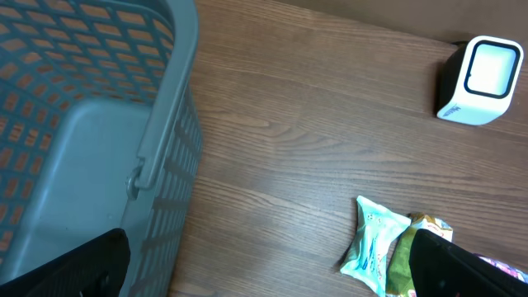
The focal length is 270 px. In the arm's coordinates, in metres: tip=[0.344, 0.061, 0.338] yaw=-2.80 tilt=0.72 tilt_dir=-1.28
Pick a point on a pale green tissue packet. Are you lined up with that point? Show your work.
Pale green tissue packet: pixel (382, 223)
Where the gripper would land if lowered vertically: (255, 227)
Gap right in the picture: about 0.193 m
Gap up in the picture: about 0.006 m
Picture right, in the arm's axes = (cos(yaw), sin(yaw)) = (cos(-2.80), sin(-2.80)) = (-0.942, -0.335)
Picture up, in the arm's axes = (-sin(yaw), cos(yaw)) = (0.335, -0.942)
Move = gap right * picture right + gap up * picture up = 0.193 * (-0.942, -0.335) + 0.006 * (0.335, -0.942) = (-0.180, -0.070) m
Goal = tip + move = (0.344, 0.061) + (-0.180, -0.070) = (0.164, -0.009) m
Length of the move = sqrt((-0.180)^2 + (-0.070)^2) = 0.193 m
Lined up (within 0.02 m)? 0.193 >= 0.02, so no
